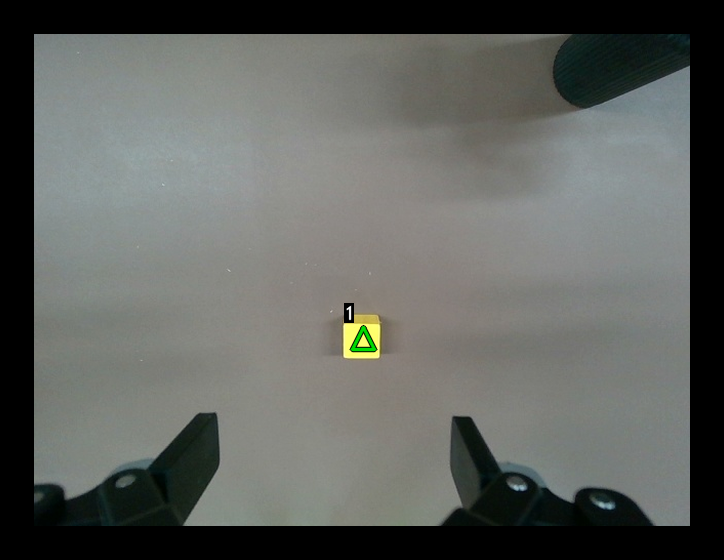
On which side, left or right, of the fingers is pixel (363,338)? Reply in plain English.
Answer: Right, I think.
